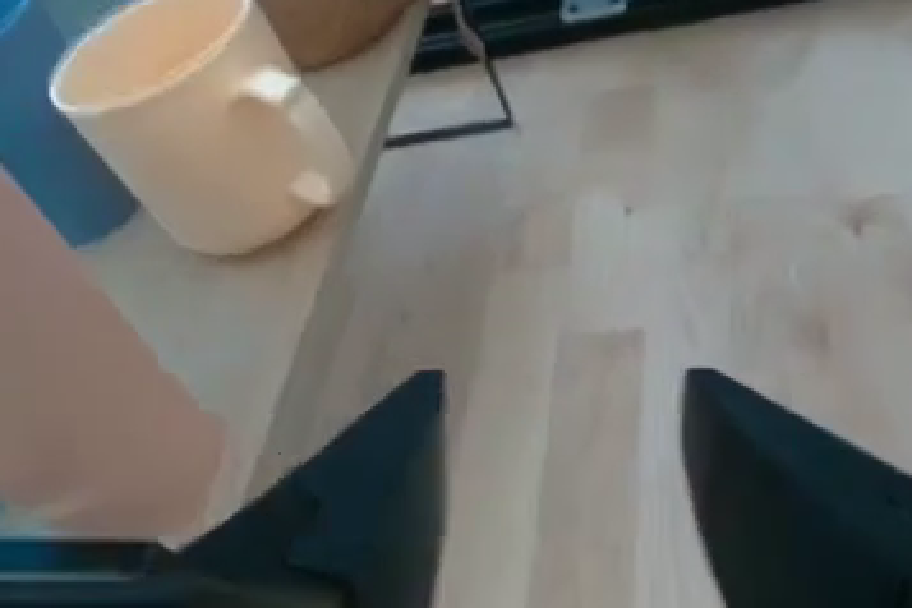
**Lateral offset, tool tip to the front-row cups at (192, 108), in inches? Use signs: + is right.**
-4.7

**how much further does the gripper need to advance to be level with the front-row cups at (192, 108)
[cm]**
20.1

